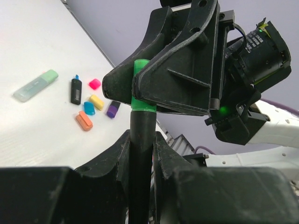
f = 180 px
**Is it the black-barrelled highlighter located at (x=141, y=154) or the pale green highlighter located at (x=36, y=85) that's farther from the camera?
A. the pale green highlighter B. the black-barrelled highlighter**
A. the pale green highlighter

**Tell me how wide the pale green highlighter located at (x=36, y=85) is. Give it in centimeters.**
2.7 cm

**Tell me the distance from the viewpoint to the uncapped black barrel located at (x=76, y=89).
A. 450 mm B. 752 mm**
A. 450 mm

